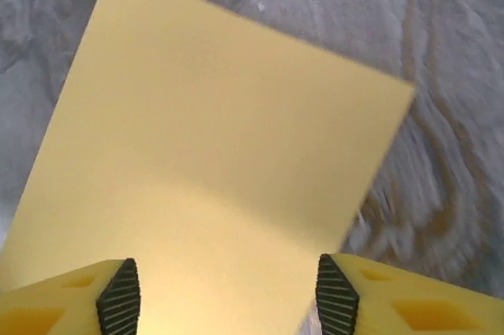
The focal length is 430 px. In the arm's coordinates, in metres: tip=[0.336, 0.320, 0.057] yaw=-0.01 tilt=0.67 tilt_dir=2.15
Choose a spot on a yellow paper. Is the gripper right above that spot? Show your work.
Yellow paper: pixel (215, 147)
Where the gripper would land: (281, 243)
Gap right in the image ~ -0.020 m
Gap up in the image ~ 0.030 m
Image right, in the arm's axes = (cos(yaw), sin(yaw)) = (cos(-0.01), sin(-0.01)) = (1.000, -0.010)
Image up, in the arm's axes = (-sin(yaw), cos(yaw)) = (0.010, 1.000)
Move = gap right * image right + gap up * image up = -0.020 * (1.000, -0.010) + 0.030 * (0.010, 1.000) = (-0.020, 0.030) m
Goal = tip + move = (0.336, 0.320) + (-0.020, 0.030) = (0.316, 0.350) m
Length of the move = sqrt((-0.020)**2 + 0.030**2) = 0.036 m
Lined up (within 0.02 m)? 0.036 >= 0.02, so no
